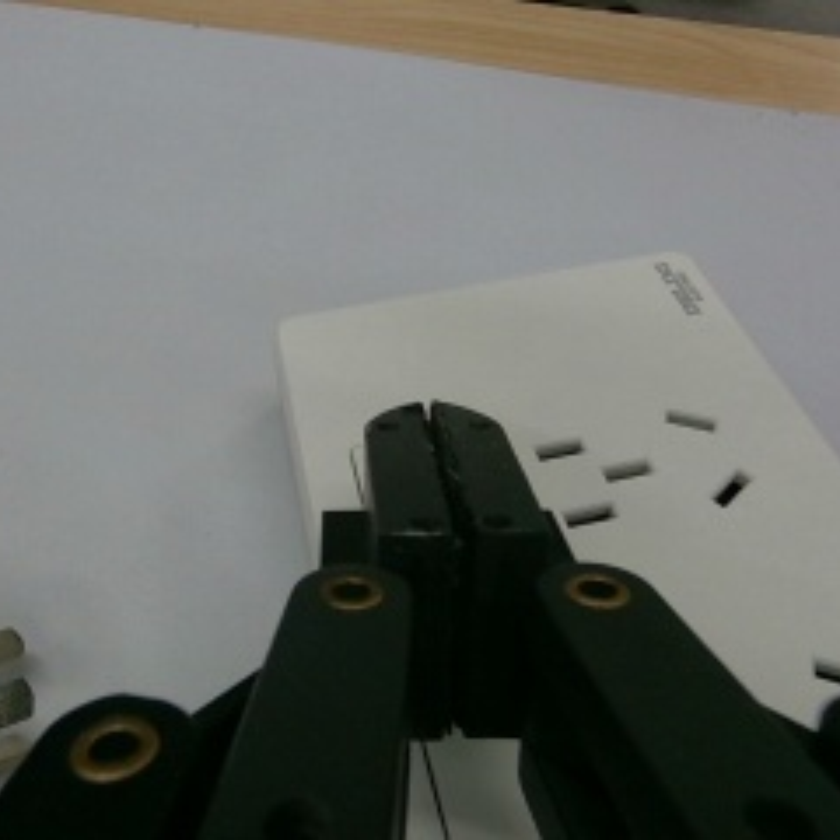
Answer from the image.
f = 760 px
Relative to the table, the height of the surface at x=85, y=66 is 0.00 metres.
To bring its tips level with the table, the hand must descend 0.03 metres.
